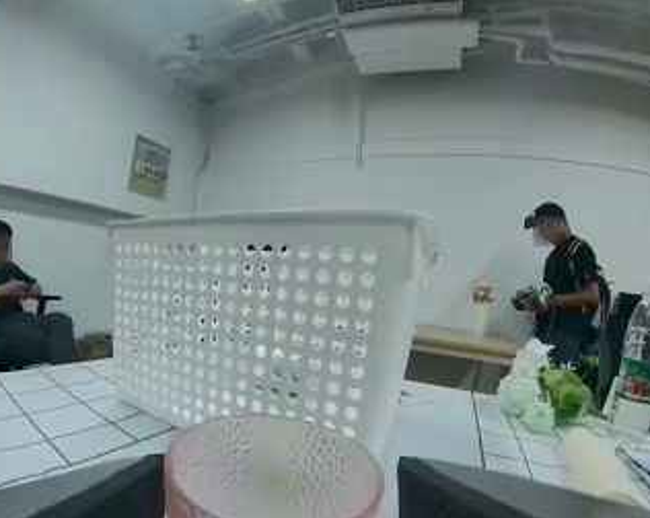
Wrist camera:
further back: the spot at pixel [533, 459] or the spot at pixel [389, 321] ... the spot at pixel [533, 459]
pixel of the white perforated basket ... [258, 321]
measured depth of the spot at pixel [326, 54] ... 3.0m
